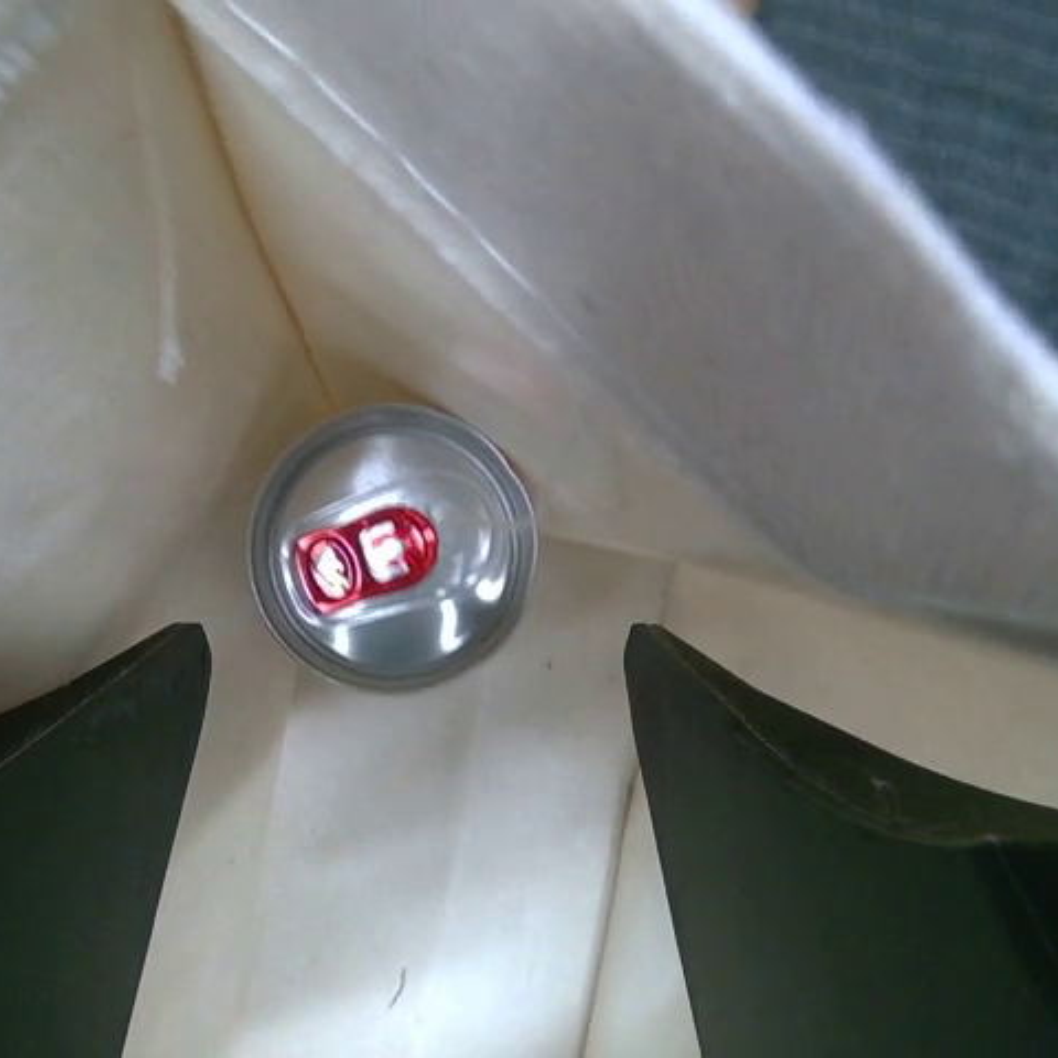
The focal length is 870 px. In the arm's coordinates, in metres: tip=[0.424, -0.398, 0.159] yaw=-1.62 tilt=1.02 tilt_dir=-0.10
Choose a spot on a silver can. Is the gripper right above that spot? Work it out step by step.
Silver can: pixel (393, 534)
Spot straight below the gripper: (413, 648)
Gap right in the image ≈ -0.004 m
Gap up in the image ≈ 0.020 m
Image right, in the arm's axes = (cos(yaw), sin(yaw)) = (cos(-1.62), sin(-1.62)) = (-0.049, -0.999)
Image up, in the arm's axes = (-sin(yaw), cos(yaw)) = (0.999, -0.049)
Move = gap right · image right + gap up · image up = -0.004 · (-0.049, -0.999) + 0.020 · (0.999, -0.049) = (0.020, 0.003) m
New position = tip + move = (0.424, -0.398) + (0.020, 0.003) = (0.444, -0.395) m
Length of the move = √(0.020² + 0.003²) = 0.02022 m
Lined up (within 0.02 m)? 0.02022 ≥ 0.02, so no
